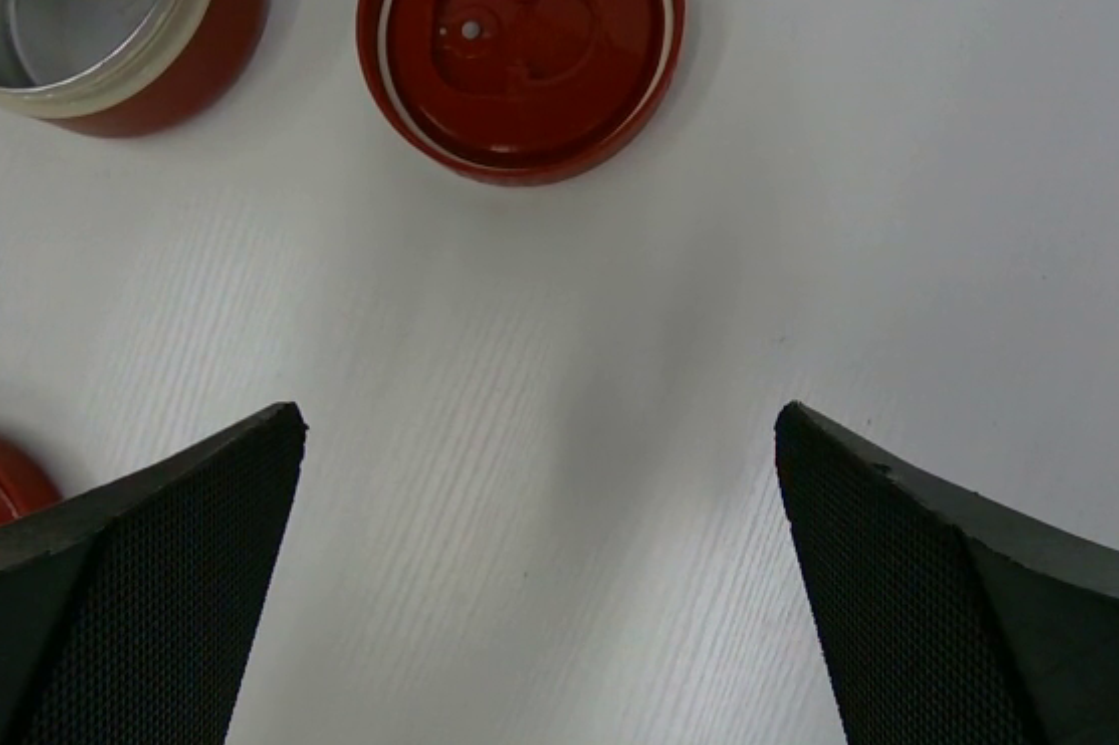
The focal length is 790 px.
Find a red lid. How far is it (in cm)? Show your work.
Pixel: (523, 5)
Opposite edges: (358, 21), (682, 21)
Size in pixels = 682 - 358 = 324 px
True size ≈ 11.8 cm
Distance from the camera = focal length * true size / size in pixels = 790 * 11.8 / 324 = 28.8 cm
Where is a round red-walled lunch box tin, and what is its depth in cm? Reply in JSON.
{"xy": [103, 11], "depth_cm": 31.2}
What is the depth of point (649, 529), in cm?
27.4
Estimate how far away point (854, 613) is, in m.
0.113
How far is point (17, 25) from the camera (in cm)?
31.2
